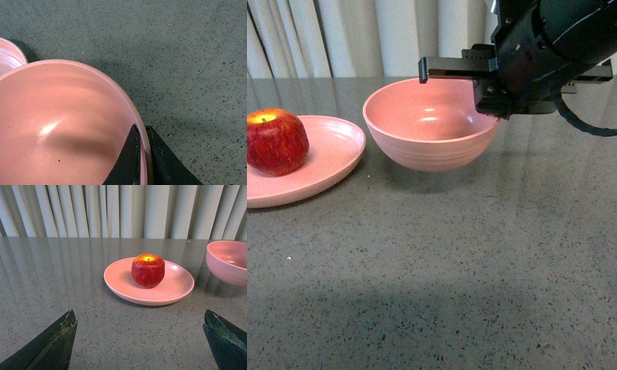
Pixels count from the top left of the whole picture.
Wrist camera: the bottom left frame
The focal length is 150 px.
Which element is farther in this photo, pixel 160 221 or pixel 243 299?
pixel 160 221

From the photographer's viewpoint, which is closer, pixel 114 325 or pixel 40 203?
pixel 114 325

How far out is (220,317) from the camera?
8.8cm

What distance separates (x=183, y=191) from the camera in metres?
0.616

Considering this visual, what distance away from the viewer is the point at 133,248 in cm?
59.3

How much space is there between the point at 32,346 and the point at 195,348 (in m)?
0.208

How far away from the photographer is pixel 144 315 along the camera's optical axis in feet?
0.866

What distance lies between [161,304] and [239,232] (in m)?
0.718

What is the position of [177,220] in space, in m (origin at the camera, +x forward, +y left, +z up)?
(0.689, -0.242, 0.268)

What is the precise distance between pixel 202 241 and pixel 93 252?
491mm

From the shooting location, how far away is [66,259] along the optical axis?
0.486m

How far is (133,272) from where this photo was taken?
323 millimetres

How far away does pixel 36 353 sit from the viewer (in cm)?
6.3

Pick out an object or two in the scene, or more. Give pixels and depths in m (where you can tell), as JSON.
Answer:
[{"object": "plate", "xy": [175, 287], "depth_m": 0.340}, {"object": "apple", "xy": [147, 271], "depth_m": 0.303}, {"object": "bowl", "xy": [227, 262]}]

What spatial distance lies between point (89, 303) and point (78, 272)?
0.453ft

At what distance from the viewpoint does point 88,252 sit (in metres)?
0.539

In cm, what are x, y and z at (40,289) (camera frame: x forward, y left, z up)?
(33.3, 18.0, -2.1)

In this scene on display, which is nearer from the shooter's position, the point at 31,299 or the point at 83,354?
the point at 83,354
